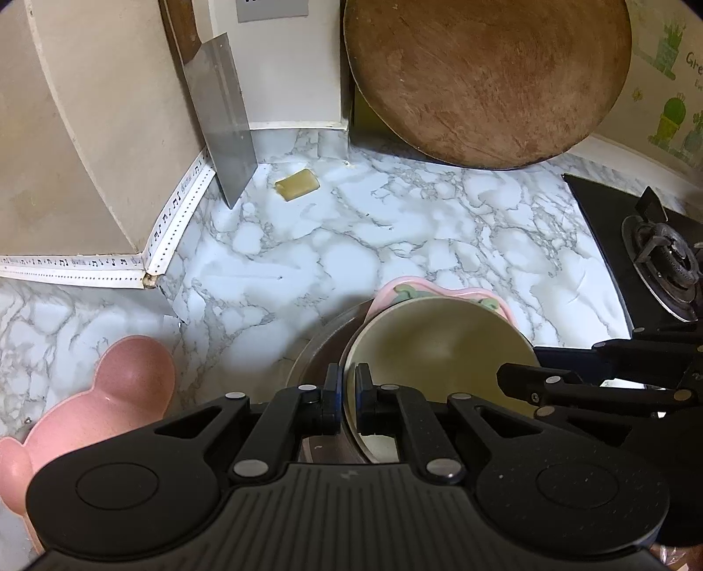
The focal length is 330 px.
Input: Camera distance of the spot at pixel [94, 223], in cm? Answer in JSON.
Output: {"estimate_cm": 20.5}
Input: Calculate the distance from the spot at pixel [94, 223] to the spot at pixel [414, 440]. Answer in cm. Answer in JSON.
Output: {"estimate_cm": 27.5}
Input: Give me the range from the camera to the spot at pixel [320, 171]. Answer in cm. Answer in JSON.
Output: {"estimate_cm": 41.9}
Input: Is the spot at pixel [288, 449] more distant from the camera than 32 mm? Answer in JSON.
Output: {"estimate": true}
